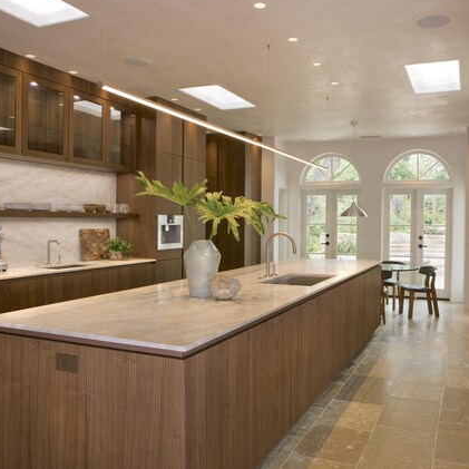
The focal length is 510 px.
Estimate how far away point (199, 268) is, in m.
3.078
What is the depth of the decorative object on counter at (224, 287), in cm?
297.7
